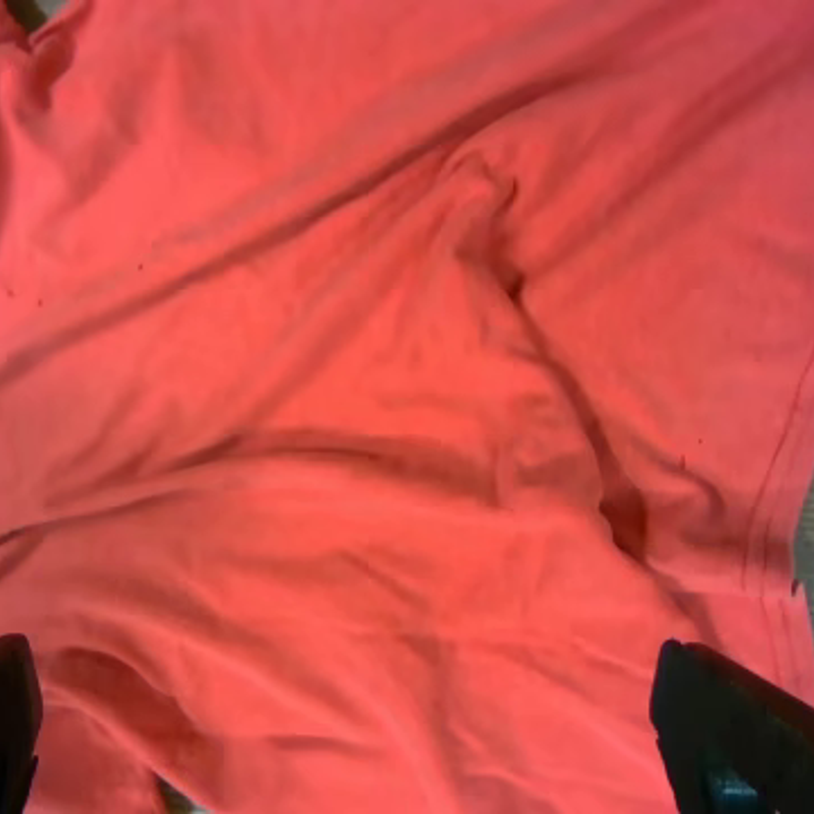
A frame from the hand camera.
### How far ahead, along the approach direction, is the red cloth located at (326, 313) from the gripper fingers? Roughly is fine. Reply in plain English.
Along the tool axis, the red cloth located at (326, 313) sits beyond the tool tip by 23 centimeters.

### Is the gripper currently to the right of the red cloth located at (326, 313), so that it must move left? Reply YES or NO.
YES

